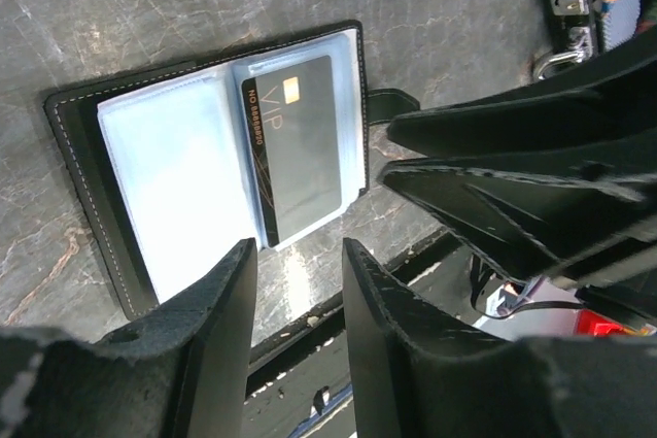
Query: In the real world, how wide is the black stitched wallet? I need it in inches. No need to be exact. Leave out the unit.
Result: 4
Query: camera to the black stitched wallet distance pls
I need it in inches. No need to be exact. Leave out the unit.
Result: 8
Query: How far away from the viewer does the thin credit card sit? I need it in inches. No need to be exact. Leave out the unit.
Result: 8
